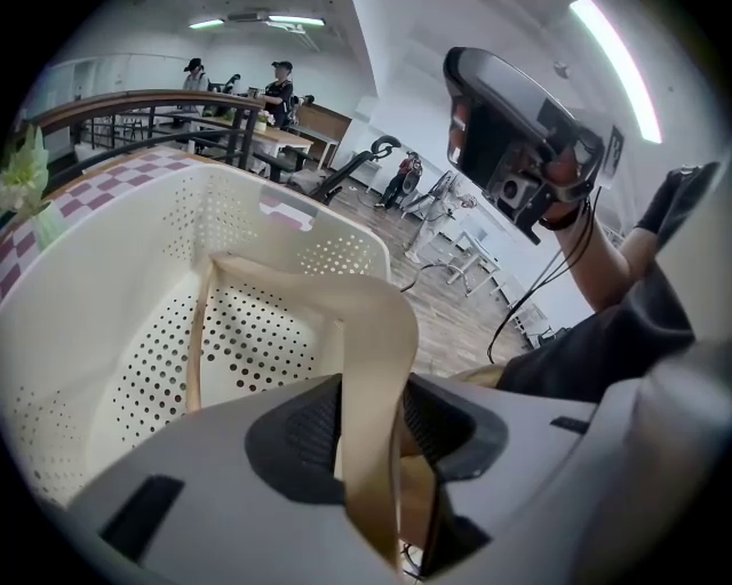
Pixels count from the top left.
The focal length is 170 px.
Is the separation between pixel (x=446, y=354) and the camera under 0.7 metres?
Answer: No
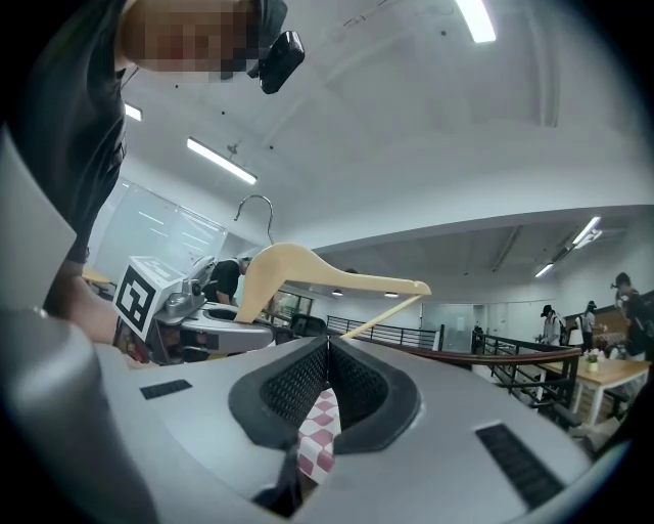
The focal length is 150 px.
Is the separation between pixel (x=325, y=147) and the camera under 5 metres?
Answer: Yes
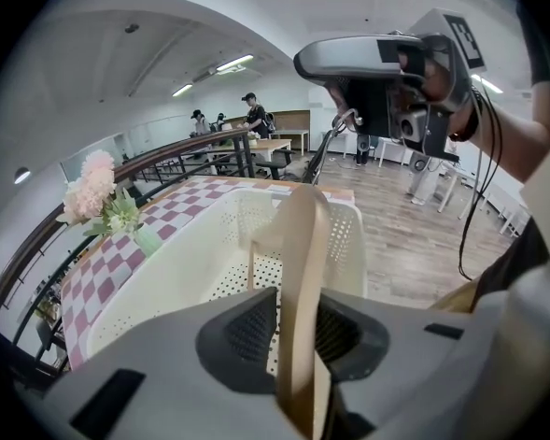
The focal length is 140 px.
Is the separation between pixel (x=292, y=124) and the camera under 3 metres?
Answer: No
